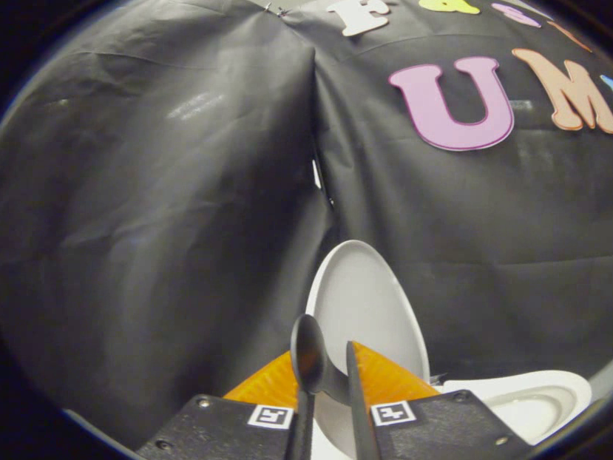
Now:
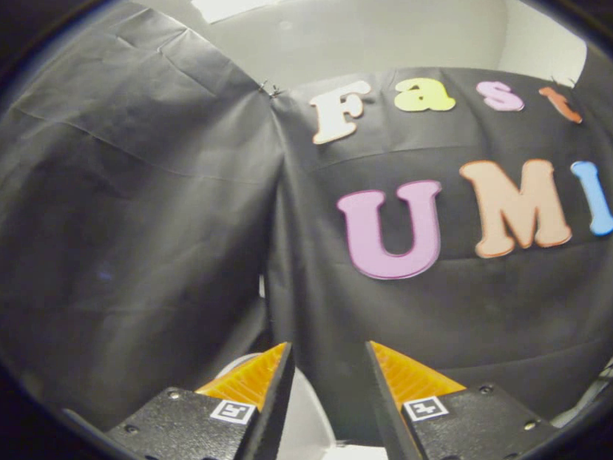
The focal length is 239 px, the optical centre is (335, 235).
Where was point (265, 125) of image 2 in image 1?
[282, 32]
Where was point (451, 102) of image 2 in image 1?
[475, 9]
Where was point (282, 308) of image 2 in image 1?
[349, 192]
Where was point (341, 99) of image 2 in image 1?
[362, 3]
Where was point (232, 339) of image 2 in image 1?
[294, 244]
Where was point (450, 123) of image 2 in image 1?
[482, 22]
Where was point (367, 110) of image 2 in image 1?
[393, 9]
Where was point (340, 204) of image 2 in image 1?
[392, 79]
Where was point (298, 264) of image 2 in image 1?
[358, 144]
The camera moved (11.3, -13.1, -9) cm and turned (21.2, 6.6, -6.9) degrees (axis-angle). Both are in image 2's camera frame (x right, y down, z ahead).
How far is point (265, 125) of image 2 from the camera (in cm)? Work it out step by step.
Match in image 1: (282, 32)
Lens distortion: too large to triangulate
Depth: about 91.2 cm
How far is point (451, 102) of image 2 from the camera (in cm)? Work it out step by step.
Match in image 1: (475, 9)
Lens distortion: too large to triangulate
Depth: about 72.8 cm
